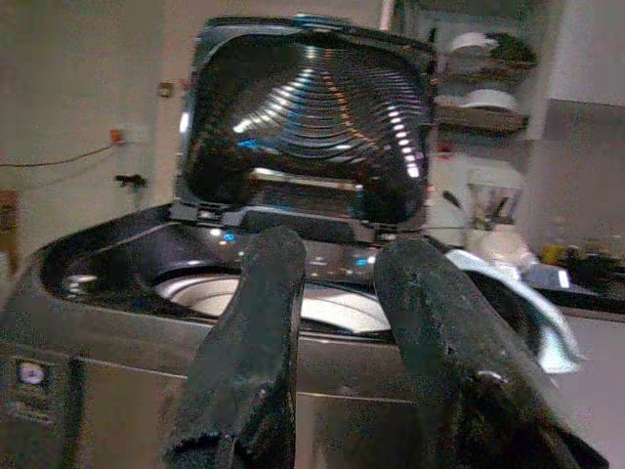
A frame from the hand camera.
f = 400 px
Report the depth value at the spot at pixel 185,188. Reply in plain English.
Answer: It's 28.3 inches away.
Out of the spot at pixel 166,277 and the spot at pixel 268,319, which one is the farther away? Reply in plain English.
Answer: The spot at pixel 166,277.
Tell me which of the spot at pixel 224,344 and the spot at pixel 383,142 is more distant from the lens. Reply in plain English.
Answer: The spot at pixel 383,142 is further away.
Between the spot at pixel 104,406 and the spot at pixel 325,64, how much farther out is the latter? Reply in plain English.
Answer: 13.4 inches.
